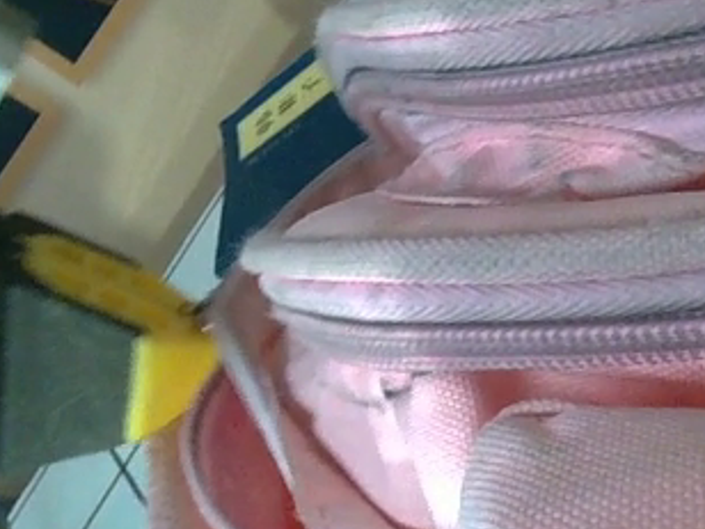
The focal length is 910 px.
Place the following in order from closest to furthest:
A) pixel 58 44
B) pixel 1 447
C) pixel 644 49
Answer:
pixel 644 49 → pixel 1 447 → pixel 58 44

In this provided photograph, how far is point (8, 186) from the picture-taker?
70.5 cm

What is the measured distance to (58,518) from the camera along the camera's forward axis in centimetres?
62.9

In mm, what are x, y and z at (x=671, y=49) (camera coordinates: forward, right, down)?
(161, 58, -39)

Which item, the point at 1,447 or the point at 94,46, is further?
the point at 94,46

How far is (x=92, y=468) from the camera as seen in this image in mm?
627

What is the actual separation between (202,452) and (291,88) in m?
0.38

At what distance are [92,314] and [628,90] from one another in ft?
0.51

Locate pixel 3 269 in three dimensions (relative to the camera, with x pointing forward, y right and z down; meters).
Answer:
(0.250, -0.089, 0.002)

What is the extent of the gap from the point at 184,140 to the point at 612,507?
69.8 centimetres

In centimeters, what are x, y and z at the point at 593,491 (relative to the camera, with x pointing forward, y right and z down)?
(7.7, 2.1, 2.0)

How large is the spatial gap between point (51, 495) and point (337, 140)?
1.071ft

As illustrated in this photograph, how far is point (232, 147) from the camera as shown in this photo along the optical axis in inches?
24.58

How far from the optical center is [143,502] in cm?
55.7

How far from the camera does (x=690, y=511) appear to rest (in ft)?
0.24

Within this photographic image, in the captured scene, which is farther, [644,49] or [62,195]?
[62,195]

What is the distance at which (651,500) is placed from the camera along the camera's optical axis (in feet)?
0.24

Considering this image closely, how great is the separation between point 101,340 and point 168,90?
50.7 centimetres

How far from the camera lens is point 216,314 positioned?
27.7cm

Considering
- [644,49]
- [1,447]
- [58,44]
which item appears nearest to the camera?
[644,49]

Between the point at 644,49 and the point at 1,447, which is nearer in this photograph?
the point at 644,49

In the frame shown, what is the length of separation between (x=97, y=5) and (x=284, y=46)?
0.469 feet

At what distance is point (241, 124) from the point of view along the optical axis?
62.7 centimetres
